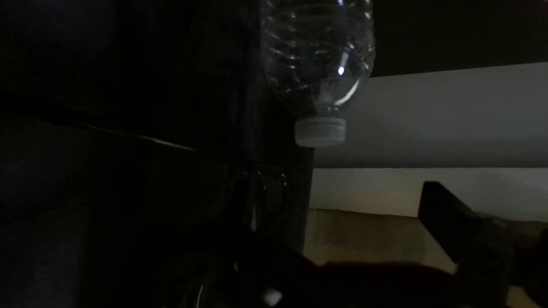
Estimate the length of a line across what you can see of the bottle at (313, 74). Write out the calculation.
Actual span ≈ 5.7 cm
Edge pixels: (264, 74), (370, 74)
Apparent span = 370 - 264 = 106 px
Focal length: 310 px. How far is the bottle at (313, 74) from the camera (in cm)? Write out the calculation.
Distance from the camera = focal length * actual span / apparent span = 310 * 5.7 / 106 = 16.7 cm
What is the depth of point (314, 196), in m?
0.727
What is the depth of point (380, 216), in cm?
60.4
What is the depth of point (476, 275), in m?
0.082
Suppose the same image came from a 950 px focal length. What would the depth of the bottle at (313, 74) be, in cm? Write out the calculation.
Distance from the camera = focal length * actual span / apparent span = 950 * 5.7 / 106 = 51.1 cm
